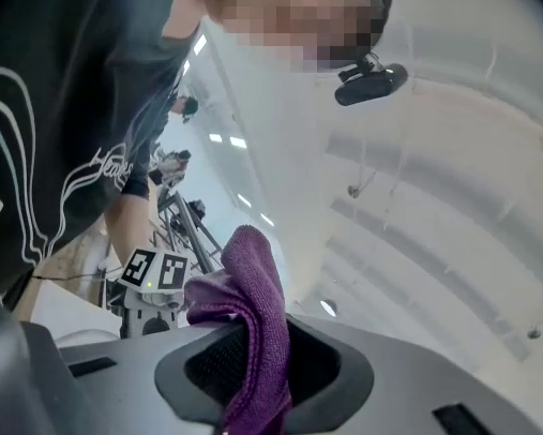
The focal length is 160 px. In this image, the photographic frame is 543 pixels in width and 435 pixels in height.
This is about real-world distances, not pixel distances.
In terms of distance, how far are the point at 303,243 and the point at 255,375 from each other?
4.799m

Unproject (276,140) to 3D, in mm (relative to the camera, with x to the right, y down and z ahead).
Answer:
(92, -1274, 2599)

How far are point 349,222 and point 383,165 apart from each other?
186.6 cm

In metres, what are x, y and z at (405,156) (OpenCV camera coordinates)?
(1.875, -0.898, 1.881)

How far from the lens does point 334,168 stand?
10.525 feet

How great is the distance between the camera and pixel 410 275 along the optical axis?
9.209 feet

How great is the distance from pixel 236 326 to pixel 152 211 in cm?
183.9

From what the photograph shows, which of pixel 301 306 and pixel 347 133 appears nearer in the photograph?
pixel 347 133

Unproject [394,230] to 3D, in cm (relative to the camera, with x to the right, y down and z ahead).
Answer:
(251.0, 21.6, 285.3)

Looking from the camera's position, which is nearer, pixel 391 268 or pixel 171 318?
pixel 171 318

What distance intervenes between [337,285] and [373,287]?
4.922 ft

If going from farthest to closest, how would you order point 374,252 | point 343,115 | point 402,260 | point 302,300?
point 302,300 → point 374,252 → point 402,260 → point 343,115

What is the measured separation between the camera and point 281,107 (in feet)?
7.545

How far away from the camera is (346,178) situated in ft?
10.249

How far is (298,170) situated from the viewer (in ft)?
10.349

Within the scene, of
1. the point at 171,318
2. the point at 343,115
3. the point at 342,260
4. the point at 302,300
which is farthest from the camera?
the point at 302,300

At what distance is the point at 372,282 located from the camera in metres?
3.994

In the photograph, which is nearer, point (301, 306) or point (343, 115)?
point (343, 115)

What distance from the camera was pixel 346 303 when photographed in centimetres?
515.7

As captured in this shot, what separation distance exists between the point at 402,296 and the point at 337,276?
2.279 metres

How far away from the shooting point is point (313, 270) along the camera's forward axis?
6.034 metres

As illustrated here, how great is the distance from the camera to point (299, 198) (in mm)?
3609

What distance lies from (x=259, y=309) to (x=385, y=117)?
2.699 m
